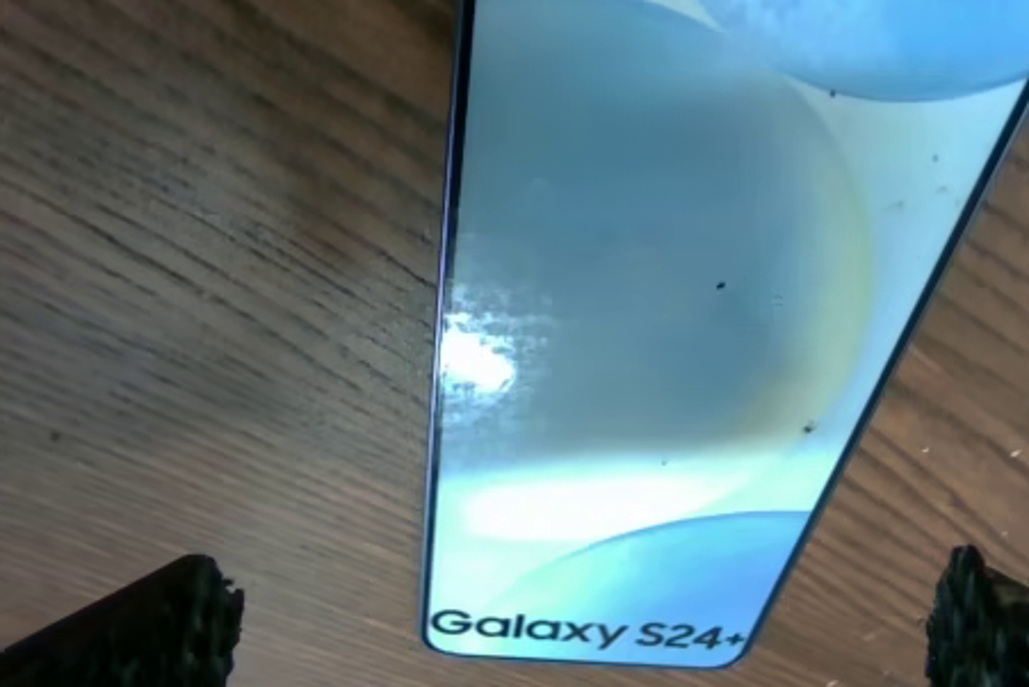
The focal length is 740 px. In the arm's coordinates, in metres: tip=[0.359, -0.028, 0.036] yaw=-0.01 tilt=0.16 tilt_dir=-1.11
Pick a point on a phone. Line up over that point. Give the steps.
Phone: at (742, 92)
Spot straight below the gripper: (570, 411)
Offset right in the image: about 0.022 m
Offset up in the image: about 0.054 m
Image right, in the arm's axes = (cos(yaw), sin(yaw)) = (cos(-0.01), sin(-0.01)) = (1.000, -0.010)
Image up, in the arm's axes = (-sin(yaw), cos(yaw)) = (0.010, 1.000)
Move = offset right * image right + offset up * image up = 0.022 * (1.000, -0.010) + 0.054 * (0.010, 1.000) = (0.023, 0.054) m
Goal = tip + move = (0.359, -0.028) + (0.023, 0.054) = (0.382, 0.026) m
Length of the move = sqrt(0.023^2 + 0.054^2) = 0.059 m
Lined up before moving (within 0.02 m)? 0.059 >= 0.02, so no
